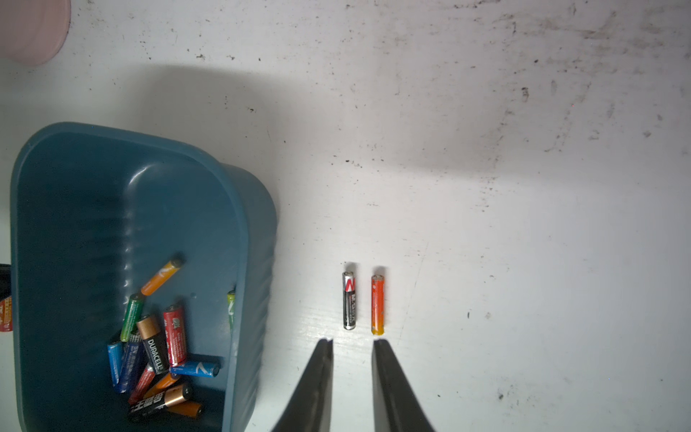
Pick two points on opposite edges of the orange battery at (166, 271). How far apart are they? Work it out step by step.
True size ~ 4.5 cm
Edges: (142, 293), (181, 258)
Apparent size = sqrt((181 - 142)**2 + (293 - 258)**2) = 52 px
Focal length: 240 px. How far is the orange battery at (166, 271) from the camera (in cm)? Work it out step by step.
Distance from the camera = focal length * true size / apparent size = 240 * 4.5 / 52 = 20.8 cm
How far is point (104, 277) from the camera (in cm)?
21.0
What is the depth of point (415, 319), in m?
0.192
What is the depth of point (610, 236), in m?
0.168
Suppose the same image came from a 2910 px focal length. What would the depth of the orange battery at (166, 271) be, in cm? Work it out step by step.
Distance from the camera = focal length * true size / apparent size = 2910 * 4.5 / 52 = 251.8 cm
